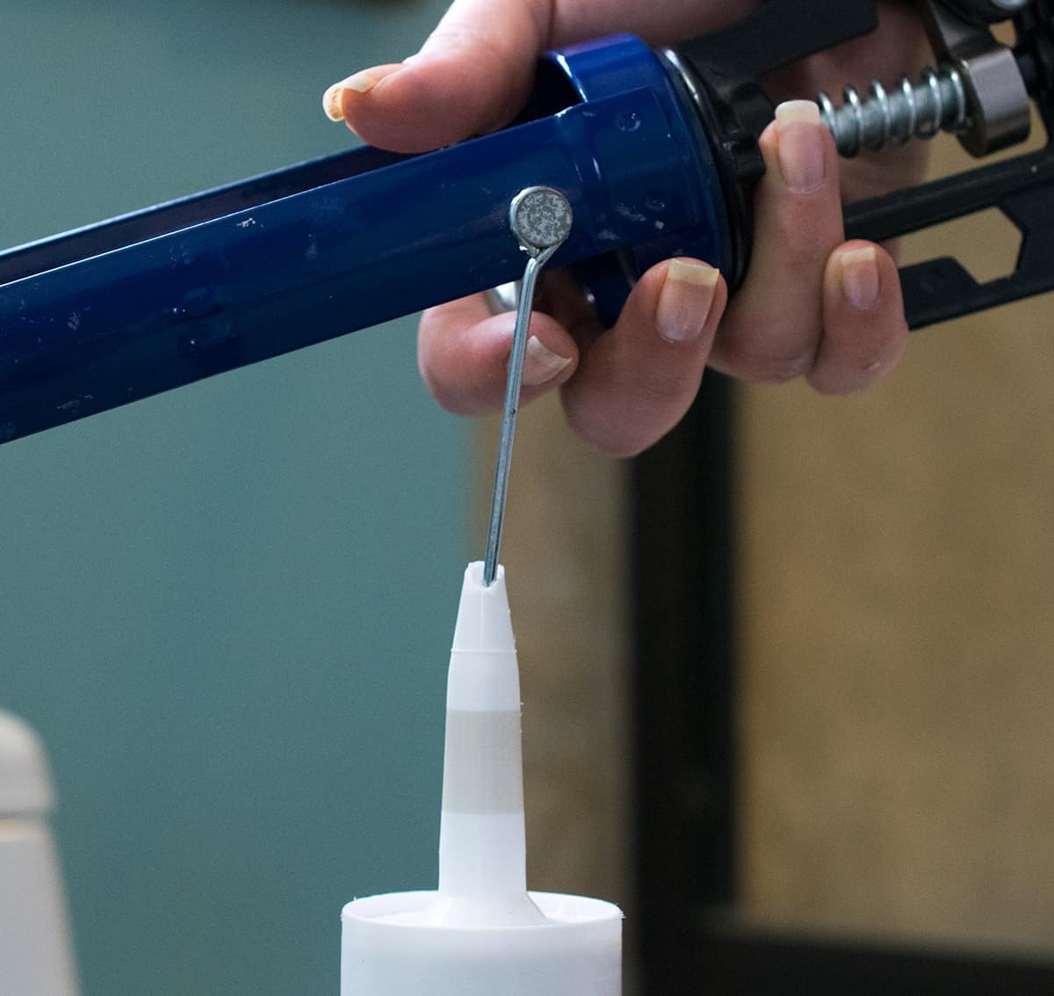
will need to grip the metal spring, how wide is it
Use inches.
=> 0.6 inches
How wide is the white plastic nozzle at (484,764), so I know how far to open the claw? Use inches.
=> 0.5 inches
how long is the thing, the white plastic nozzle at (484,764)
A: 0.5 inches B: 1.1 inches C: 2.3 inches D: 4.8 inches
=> C
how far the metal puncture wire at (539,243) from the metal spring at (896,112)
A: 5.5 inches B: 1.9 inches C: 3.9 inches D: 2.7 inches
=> C
